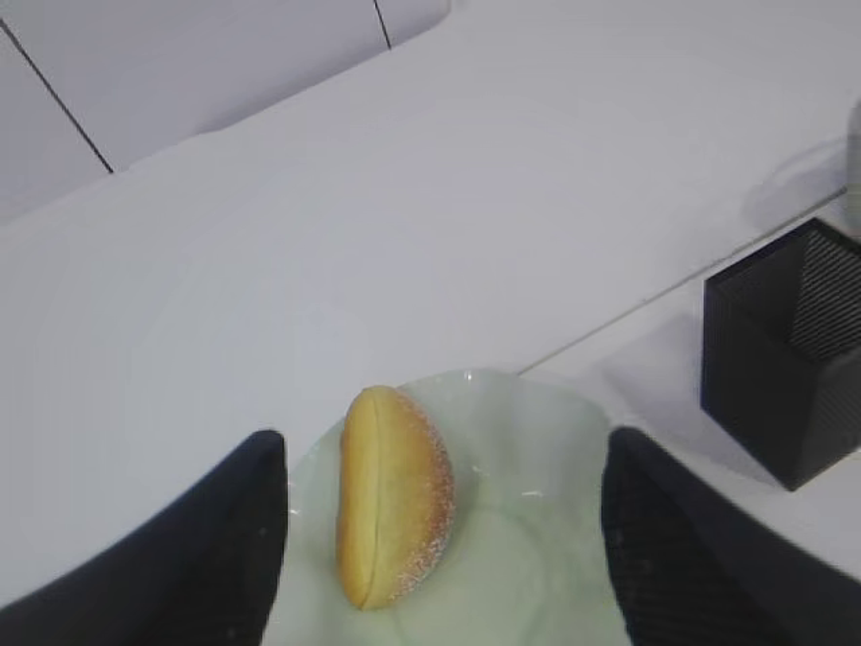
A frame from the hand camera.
<question>4 centimeters wide hole, the bread pass or not
True or false?</question>
<answer>False</answer>
<question>Give me the depth of the bread. [centimeters]</question>
<answer>34.6 centimeters or so.</answer>
<question>What size is the bread along its longest edge? [centimeters]</question>
<answer>I'd put the bread at 11.1 centimeters.</answer>
